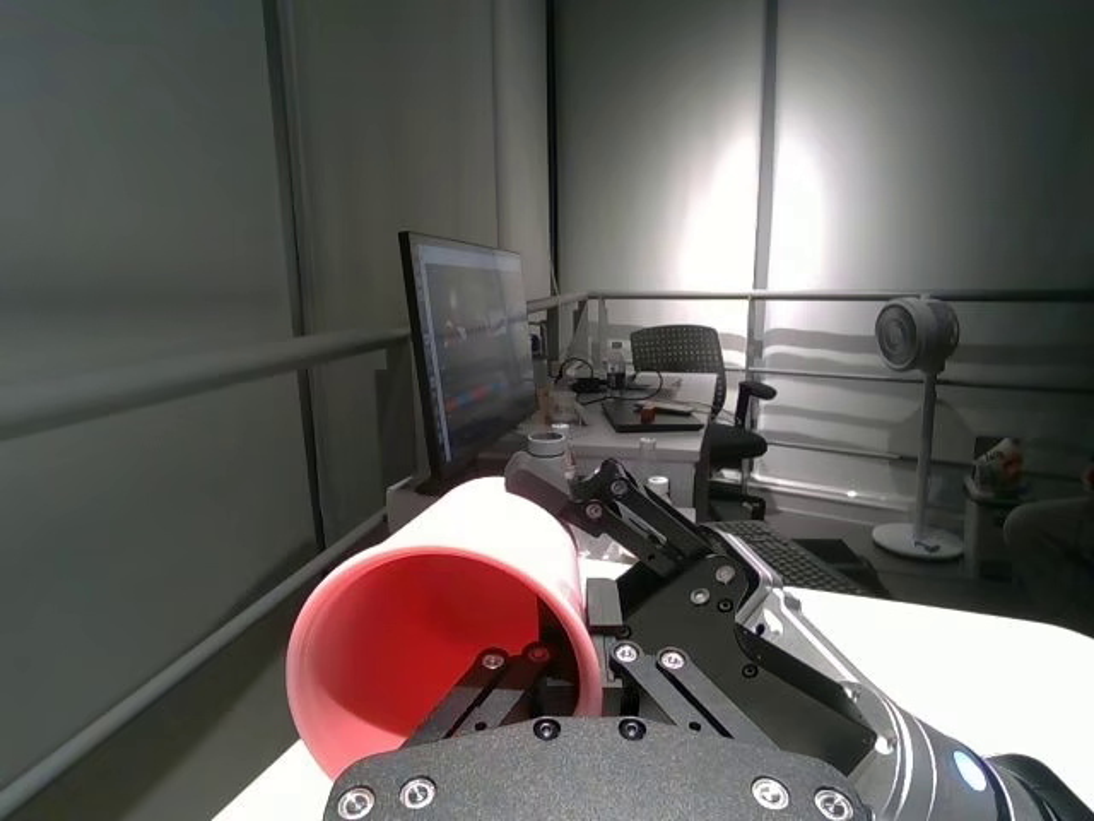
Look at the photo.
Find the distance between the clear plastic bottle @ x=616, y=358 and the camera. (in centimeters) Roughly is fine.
258 cm.

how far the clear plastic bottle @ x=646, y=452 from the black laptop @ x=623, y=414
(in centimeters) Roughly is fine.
35 cm.

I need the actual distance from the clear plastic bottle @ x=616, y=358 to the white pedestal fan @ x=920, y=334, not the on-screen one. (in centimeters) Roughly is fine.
110 cm.

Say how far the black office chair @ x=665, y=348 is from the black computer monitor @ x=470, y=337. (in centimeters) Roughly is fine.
178 cm.

